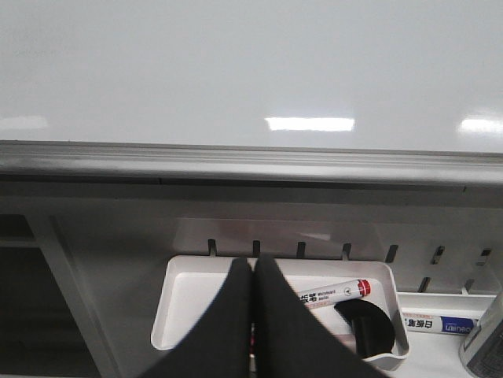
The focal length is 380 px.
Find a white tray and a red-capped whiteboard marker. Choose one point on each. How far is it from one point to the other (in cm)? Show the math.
White tray: at (185, 300), depth ~ 34.9 cm
Red-capped whiteboard marker: at (334, 294), depth ~ 35.2 cm
Difference across the image ~ 13.6 cm
Depth difference = 35.2 - 34.9 = 0.3 cm
Straight-line distance = sqrt(difference across the image**2 + depth difference**2) = sqrt(13.6**2 + 0.3**2) = 13.6 cm
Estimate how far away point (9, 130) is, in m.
0.249
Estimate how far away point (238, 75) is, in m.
0.241
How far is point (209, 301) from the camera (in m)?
0.348
